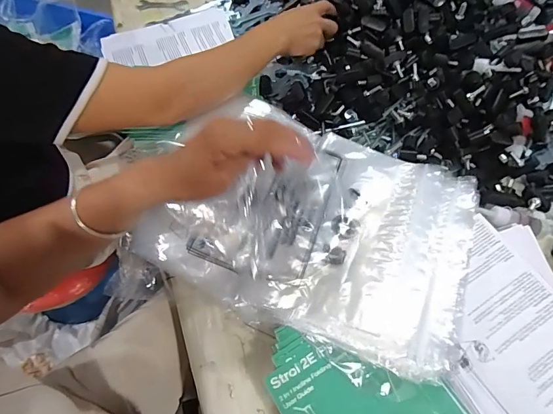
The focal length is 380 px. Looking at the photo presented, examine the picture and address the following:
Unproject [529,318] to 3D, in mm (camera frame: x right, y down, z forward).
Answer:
(278, 122, 423)

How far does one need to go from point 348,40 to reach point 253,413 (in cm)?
54.2

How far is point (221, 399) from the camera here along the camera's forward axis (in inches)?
15.78

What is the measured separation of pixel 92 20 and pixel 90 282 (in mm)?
896

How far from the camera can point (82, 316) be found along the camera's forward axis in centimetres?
101.9

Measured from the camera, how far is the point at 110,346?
0.523 metres

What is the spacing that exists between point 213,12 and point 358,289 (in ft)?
1.932

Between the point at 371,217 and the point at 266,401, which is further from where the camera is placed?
the point at 371,217

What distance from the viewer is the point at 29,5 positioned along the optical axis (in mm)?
1214

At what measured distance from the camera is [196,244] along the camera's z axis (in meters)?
0.477

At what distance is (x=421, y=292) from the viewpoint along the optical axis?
14.90 inches

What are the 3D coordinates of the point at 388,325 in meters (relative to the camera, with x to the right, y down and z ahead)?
(0.106, 0.112, 0.361)

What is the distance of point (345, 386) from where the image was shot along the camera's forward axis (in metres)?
0.363

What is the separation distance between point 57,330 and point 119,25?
76.0 cm

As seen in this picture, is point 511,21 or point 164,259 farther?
point 511,21

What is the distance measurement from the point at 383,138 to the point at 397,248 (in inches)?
8.28

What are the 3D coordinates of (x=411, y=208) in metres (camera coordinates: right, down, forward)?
(0.159, 0.002, 0.450)

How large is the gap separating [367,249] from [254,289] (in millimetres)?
135

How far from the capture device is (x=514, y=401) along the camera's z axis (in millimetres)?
384

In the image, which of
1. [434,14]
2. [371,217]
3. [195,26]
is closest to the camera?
[371,217]

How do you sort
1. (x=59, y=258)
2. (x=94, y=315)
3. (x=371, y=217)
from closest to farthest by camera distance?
(x=59, y=258) < (x=371, y=217) < (x=94, y=315)

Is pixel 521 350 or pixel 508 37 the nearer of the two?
pixel 521 350

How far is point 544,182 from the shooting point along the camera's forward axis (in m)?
0.542
